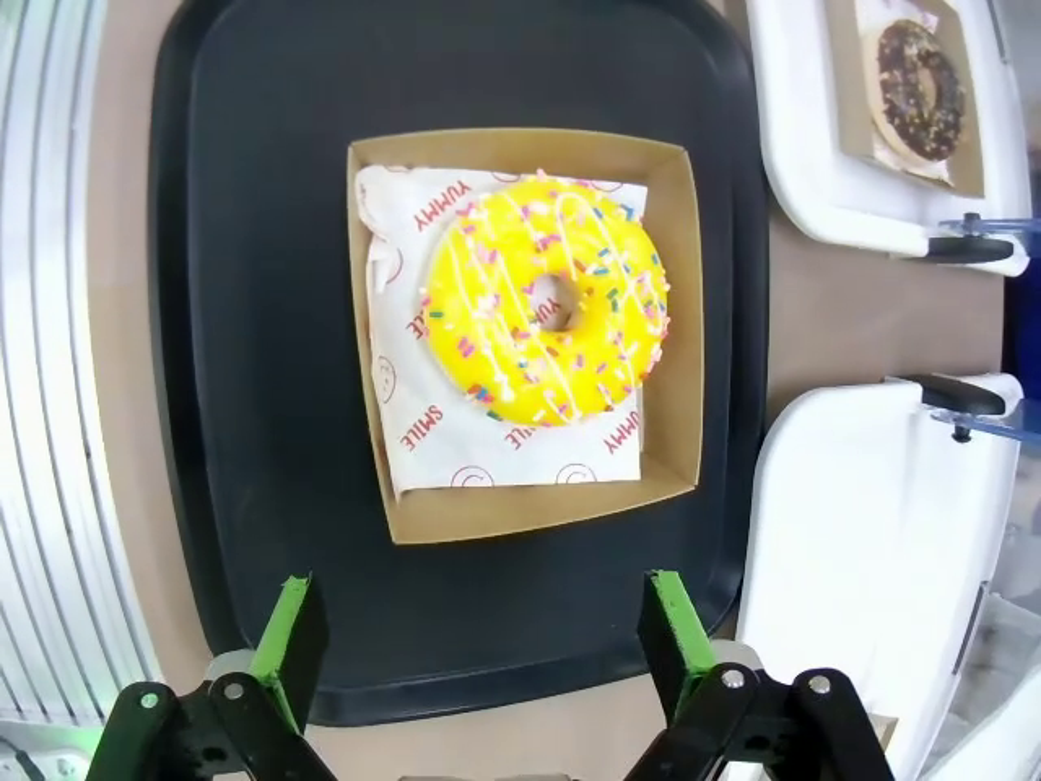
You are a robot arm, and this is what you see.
direction to move the black tray at (269, 85) to reach the yellow donut, left or right: right
Relative to the shallow brown cardboard box at (848, 47), the black tray at (269, 85) is on the left in the image.
Toward the yellow donut, the shallow brown cardboard box at (848, 47) must move in the image in this vertical direction: down.
The vertical direction in the picture that takes the yellow donut to the black tray at (269, 85) is up.
